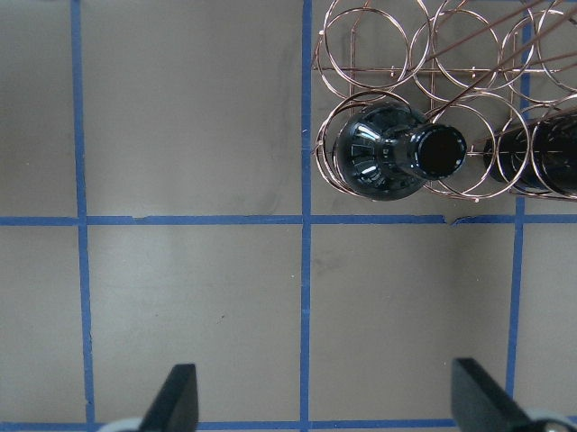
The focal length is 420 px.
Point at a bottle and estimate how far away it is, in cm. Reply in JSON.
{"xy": [389, 150], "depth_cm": 25.6}
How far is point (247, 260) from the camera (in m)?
0.46
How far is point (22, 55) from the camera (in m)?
0.44
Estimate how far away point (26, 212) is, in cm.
45.4
